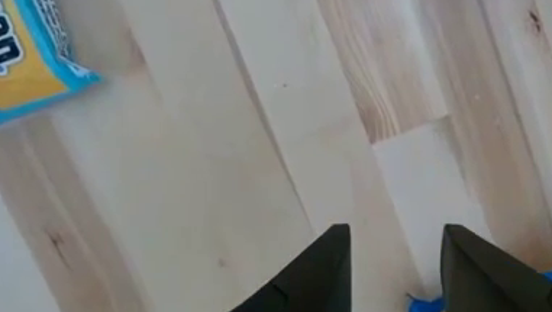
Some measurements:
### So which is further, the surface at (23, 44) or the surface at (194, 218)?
The surface at (194, 218)

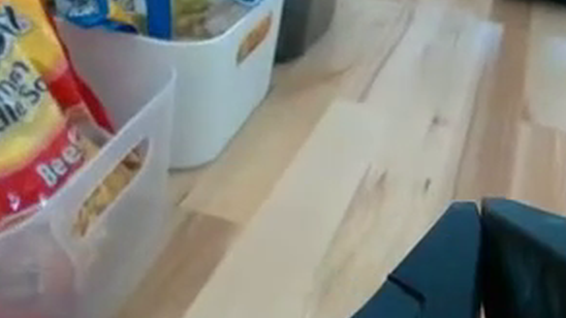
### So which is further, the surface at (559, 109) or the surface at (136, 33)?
The surface at (559, 109)

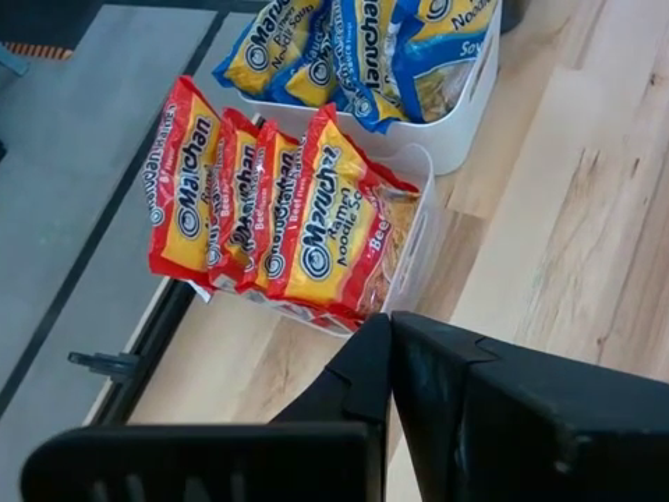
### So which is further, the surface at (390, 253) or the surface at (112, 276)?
The surface at (112, 276)

